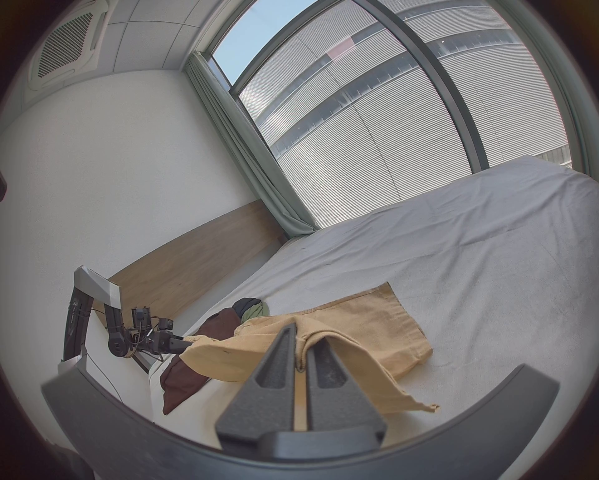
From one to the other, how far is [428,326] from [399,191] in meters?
1.026

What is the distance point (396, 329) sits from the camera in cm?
24.0

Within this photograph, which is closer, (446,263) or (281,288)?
(446,263)

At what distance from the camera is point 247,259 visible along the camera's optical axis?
1.196 metres

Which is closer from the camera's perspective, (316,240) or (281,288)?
(281,288)

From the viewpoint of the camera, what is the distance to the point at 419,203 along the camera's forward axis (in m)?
0.704

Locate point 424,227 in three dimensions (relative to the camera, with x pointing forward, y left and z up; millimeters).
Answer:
(494, -458, 46)

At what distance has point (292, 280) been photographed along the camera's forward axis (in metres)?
0.690

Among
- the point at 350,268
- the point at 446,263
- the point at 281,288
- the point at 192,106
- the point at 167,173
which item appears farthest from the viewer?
the point at 192,106

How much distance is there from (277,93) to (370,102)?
30.50 inches

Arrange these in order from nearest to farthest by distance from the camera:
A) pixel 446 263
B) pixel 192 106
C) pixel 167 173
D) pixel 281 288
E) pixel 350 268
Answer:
pixel 446 263, pixel 350 268, pixel 281 288, pixel 167 173, pixel 192 106

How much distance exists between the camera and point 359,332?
0.918ft

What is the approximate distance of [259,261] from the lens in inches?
49.76

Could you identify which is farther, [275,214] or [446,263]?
[275,214]

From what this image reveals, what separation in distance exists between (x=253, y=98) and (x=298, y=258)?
1.524 m

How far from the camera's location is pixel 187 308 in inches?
31.08

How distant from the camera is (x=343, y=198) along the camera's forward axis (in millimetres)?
1199

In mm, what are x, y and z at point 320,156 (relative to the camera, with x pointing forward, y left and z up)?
(1142, -166, 637)

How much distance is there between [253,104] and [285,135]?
0.511 m

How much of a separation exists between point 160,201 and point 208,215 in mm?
356

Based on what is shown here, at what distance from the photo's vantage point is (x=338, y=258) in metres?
0.667

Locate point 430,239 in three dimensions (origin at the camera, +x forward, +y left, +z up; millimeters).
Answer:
(419, -412, 2)

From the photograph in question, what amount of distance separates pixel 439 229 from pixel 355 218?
2.194ft
